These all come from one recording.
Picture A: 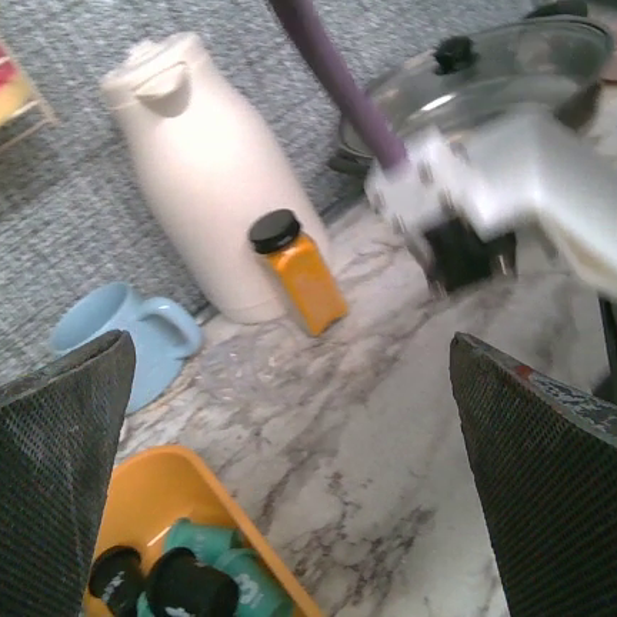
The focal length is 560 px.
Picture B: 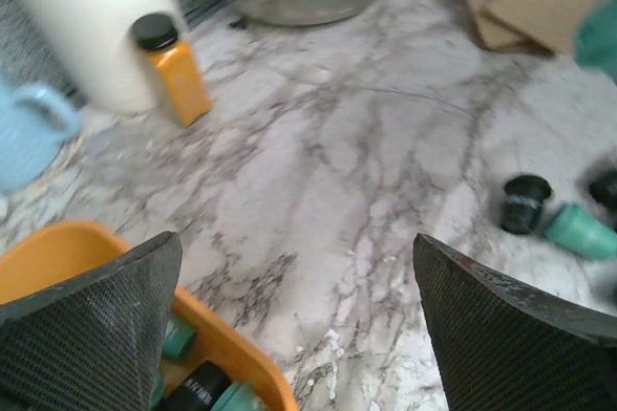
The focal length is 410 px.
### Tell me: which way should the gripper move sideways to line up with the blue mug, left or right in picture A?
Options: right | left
left

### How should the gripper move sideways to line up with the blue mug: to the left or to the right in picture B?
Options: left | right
left

